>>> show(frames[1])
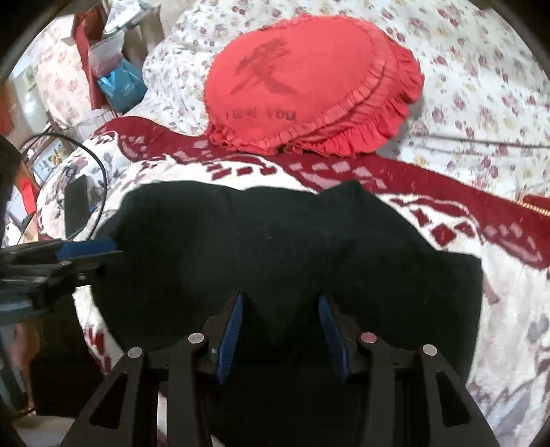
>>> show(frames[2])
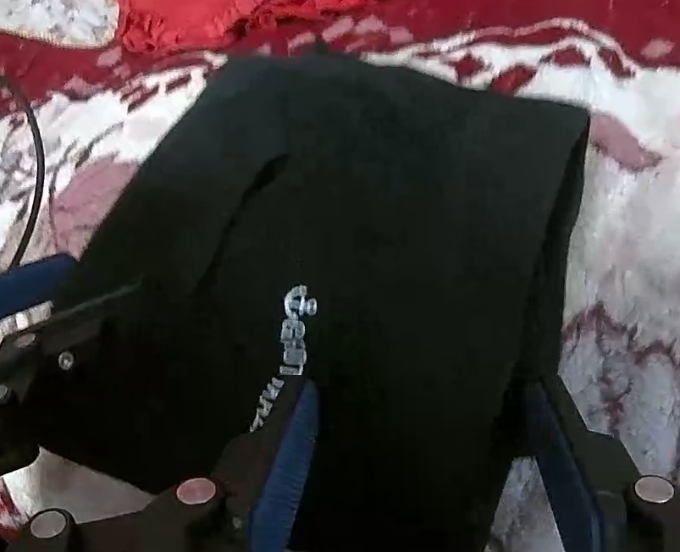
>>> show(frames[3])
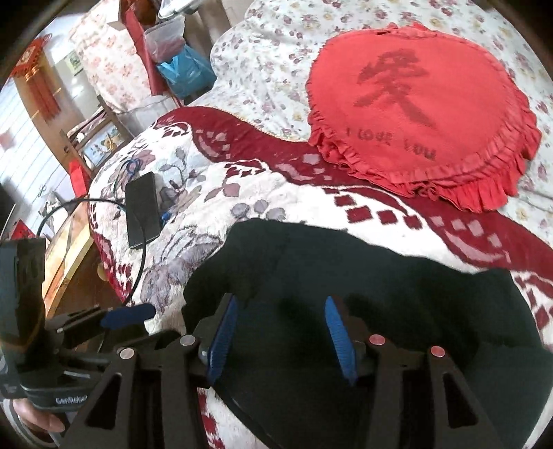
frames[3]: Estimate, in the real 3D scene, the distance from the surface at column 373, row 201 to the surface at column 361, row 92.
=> Roughly 16.6 centimeters
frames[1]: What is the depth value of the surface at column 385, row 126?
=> Roughly 24.4 centimeters
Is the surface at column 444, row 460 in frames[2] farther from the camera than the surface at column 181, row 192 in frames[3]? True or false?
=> False
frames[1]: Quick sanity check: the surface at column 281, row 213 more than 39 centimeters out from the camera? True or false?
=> False
